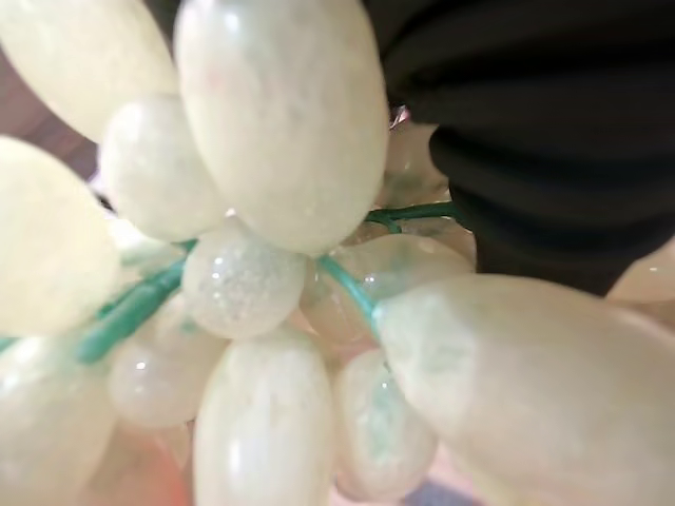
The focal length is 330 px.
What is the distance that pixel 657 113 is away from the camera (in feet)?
0.123

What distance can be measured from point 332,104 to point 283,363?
57 mm

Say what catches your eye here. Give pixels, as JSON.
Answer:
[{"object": "green grapes", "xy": [274, 285]}]

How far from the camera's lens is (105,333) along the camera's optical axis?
81mm

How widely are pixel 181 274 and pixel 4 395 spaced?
0.041 m

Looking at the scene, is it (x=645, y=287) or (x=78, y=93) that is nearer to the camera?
(x=78, y=93)

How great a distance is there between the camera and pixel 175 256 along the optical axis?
0.282 ft

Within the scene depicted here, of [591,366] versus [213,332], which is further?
[213,332]

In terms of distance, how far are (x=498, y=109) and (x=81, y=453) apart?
4.13 inches

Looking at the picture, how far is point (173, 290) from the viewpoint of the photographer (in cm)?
8.2

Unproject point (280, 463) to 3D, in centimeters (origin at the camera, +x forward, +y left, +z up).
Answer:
(7.0, 1.3, -4.0)

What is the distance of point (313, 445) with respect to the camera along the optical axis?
2.86 inches

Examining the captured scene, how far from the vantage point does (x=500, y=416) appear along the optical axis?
0.061 metres

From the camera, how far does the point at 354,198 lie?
2.59 inches

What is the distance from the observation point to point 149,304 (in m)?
0.082

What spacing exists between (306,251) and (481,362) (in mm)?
43

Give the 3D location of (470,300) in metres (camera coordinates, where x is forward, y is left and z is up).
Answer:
(0.070, -0.027, -0.006)
